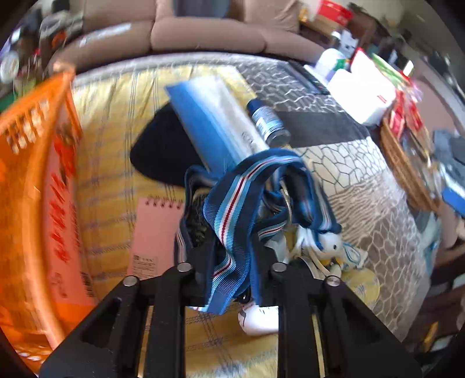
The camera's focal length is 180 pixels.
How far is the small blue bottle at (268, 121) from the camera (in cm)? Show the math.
Physical size ≈ 3.8 cm
Endpoints: (256, 130), (278, 116)
Size in pixels = √((278 - 256)² + (130 - 116)²) = 26 px
Depth = focal length × physical size / size in pixels = 180 × 3.8 / 26 = 26.3 cm
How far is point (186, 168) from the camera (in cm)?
19.8
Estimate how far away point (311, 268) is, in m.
0.144
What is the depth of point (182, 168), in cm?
19.8
